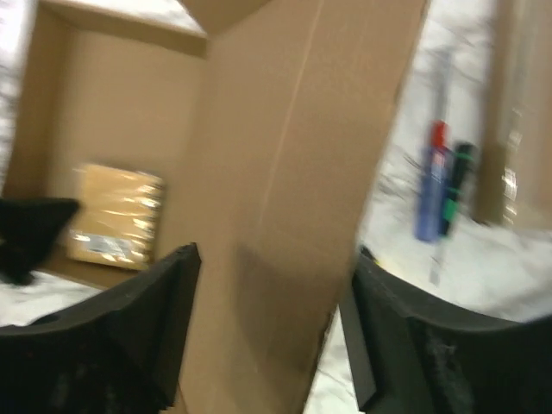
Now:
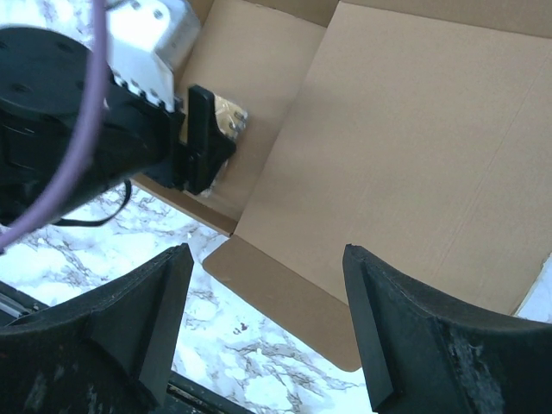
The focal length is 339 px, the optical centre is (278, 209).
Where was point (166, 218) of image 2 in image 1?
hidden
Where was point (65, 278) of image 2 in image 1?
out of view
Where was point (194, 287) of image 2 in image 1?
hidden
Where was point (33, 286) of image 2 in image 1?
out of view
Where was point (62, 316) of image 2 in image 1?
on the gripper
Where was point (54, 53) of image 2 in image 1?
moved
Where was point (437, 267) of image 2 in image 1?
hidden
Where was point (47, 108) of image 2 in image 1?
out of view
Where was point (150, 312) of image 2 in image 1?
on the gripper
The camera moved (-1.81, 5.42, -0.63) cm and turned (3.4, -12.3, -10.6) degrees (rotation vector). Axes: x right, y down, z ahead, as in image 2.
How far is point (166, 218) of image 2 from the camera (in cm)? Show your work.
In image 1: hidden, so can't triangulate
Estimated depth ~ 44.8 cm
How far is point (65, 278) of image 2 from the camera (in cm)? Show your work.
In image 1: out of view, so can't triangulate
Estimated depth ~ 50.3 cm
